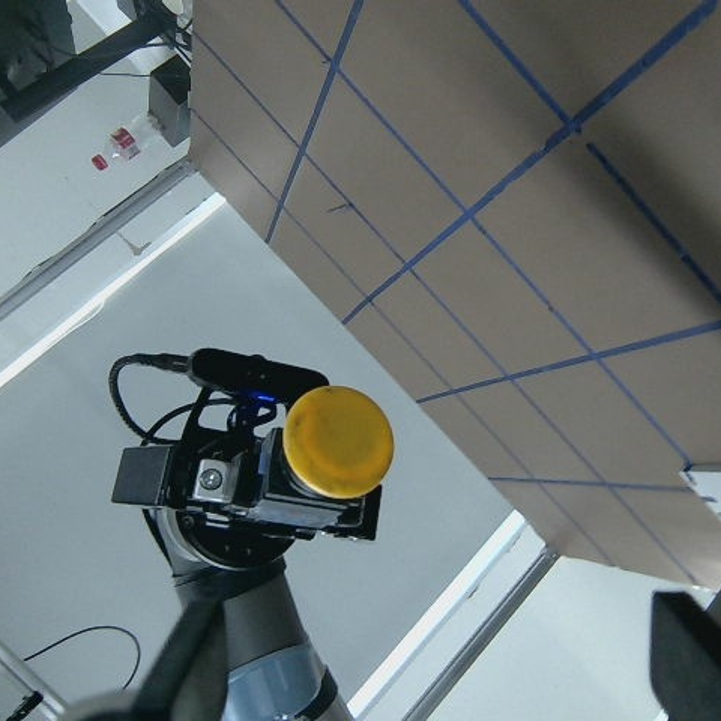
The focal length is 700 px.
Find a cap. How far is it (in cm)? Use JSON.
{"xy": [338, 434], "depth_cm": 30.2}
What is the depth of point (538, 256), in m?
0.81
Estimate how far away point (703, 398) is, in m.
0.78
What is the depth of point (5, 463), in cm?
235.0
